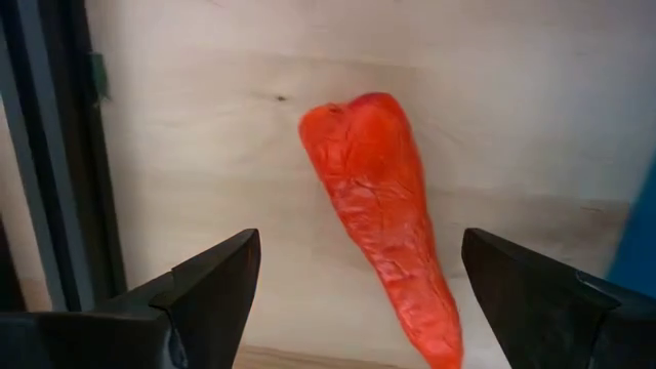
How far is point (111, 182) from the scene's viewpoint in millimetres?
143

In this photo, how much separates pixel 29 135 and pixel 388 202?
5.06 inches

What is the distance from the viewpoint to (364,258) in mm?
150

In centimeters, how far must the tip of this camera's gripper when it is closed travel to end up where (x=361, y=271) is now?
4.6

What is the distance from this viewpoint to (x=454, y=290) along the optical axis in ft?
0.500

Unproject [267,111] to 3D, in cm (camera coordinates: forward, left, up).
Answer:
(12.9, 2.5, 3.0)

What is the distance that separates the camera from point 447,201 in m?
0.138

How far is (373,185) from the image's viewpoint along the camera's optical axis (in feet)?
0.340

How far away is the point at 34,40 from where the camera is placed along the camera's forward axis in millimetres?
108

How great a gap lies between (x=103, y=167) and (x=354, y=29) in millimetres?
116

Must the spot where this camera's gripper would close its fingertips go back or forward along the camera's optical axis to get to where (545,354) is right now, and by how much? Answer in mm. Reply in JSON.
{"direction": "back", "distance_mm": 38}

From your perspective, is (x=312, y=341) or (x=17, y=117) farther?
(x=312, y=341)

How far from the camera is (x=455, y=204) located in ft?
0.453

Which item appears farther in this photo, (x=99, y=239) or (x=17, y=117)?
(x=99, y=239)

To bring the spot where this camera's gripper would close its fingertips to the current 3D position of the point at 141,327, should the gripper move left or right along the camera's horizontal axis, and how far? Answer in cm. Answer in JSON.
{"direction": "left", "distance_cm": 4.0}

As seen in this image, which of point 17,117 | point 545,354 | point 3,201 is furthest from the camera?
point 3,201

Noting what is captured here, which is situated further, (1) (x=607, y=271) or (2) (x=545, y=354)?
(1) (x=607, y=271)

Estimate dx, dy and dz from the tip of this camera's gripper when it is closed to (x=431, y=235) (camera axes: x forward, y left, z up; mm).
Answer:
(8, -25, 2)

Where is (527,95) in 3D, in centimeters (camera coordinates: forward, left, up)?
(12.2, -7.3, 3.4)

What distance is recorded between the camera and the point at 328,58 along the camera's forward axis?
0.121 meters

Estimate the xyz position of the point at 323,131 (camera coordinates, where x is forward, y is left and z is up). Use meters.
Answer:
(0.103, 0.002, 0.018)

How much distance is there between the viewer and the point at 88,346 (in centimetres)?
4.2

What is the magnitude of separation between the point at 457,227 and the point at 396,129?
0.214ft

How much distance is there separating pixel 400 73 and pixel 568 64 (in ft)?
0.196

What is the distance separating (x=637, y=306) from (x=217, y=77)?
0.134 m

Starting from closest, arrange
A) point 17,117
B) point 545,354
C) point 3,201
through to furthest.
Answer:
point 545,354 → point 17,117 → point 3,201

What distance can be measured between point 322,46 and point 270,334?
0.138 metres
